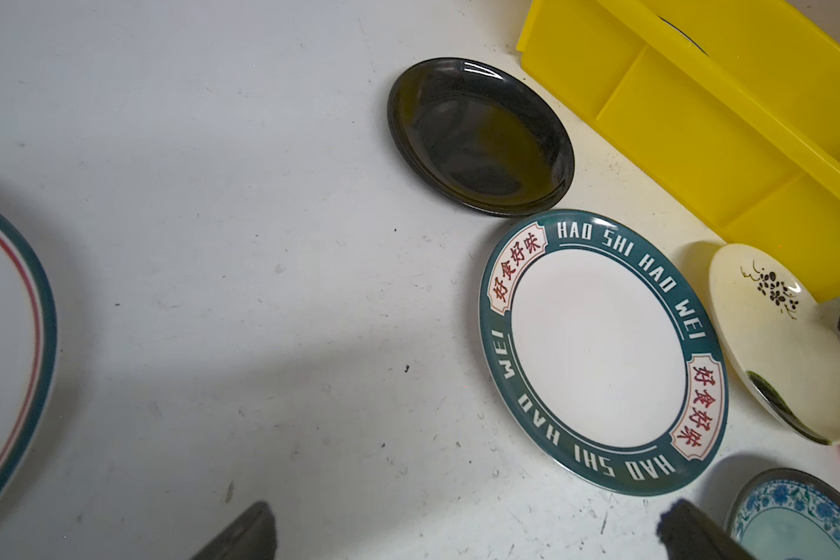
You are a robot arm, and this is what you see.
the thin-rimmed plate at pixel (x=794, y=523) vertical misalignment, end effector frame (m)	0.15 down
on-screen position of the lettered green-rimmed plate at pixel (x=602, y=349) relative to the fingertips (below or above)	above
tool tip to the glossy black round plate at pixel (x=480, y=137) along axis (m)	0.27
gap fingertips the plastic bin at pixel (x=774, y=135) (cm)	33
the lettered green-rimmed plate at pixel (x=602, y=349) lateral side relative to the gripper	right
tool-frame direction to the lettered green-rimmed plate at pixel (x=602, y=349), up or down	down
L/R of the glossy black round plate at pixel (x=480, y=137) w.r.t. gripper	right
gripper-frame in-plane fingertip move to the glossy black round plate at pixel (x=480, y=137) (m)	0.01 to the right, 0.05 up
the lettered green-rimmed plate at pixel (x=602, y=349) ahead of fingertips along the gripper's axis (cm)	16
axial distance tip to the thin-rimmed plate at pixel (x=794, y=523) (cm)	10
